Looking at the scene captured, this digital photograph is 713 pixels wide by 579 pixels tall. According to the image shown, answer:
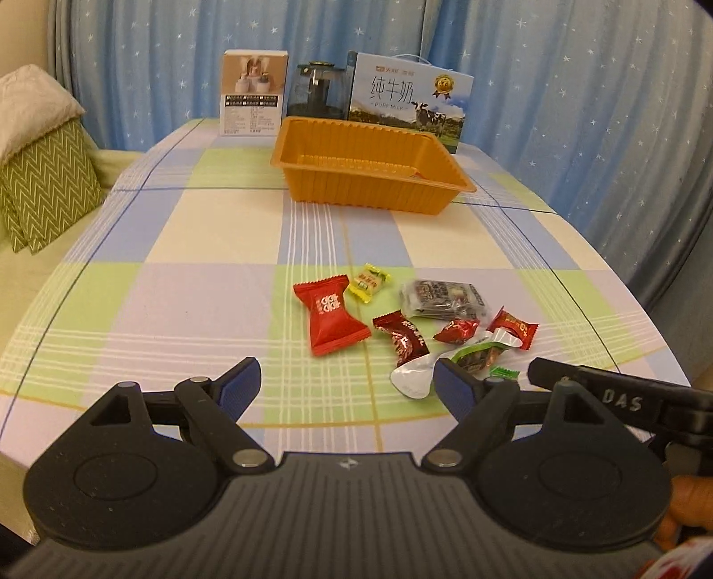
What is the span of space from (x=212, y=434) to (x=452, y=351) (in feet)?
0.749

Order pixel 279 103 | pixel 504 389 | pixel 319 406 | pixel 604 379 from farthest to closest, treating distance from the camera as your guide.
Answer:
pixel 279 103, pixel 319 406, pixel 604 379, pixel 504 389

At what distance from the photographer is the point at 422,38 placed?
687mm

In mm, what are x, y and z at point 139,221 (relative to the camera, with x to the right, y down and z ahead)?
(-269, -78, 364)

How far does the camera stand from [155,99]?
0.966m

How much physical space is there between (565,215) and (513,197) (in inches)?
25.83

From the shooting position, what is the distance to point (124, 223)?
355 mm

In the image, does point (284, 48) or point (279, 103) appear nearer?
point (279, 103)

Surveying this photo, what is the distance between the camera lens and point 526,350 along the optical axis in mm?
291

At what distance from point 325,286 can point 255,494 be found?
0.769 ft

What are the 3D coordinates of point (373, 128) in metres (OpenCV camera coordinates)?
(0.045, -0.268, 0.542)

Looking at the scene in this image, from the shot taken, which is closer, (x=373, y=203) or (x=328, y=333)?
(x=328, y=333)

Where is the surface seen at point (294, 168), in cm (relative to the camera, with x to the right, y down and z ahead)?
(-6.4, -13.6, 38.1)

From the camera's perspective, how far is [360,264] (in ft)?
1.181

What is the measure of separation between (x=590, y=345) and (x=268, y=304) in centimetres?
35.6

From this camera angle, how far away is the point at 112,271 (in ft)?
0.950

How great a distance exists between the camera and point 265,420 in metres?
0.210

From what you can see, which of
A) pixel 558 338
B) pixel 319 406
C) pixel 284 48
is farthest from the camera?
pixel 284 48

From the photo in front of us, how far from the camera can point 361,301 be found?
1.031 feet

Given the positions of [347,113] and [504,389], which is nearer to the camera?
[504,389]

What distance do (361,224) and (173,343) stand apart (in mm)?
270

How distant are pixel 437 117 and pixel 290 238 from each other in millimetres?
523

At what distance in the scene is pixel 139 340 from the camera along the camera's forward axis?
0.237 m
